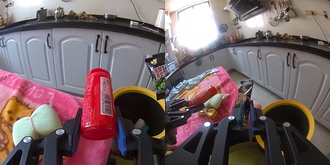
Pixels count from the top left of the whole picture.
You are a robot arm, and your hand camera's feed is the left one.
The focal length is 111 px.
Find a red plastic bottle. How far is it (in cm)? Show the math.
Location: (98, 103)
Edge pixels: (83, 103), (114, 105)
Size in pixels = sqrt((114 - 83)^2 + (105 - 103)^2) = 31 px
True size ≈ 3.1 cm
Depth = focal length * true size / size in pixels = 111 * 3.1 / 31 = 11.1 cm
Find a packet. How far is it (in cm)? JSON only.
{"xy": [161, 73], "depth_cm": 16.6}
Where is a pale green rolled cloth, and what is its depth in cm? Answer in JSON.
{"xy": [37, 123], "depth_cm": 20.1}
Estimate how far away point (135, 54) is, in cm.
69.9
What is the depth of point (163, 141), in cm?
6.4
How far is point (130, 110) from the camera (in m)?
0.536
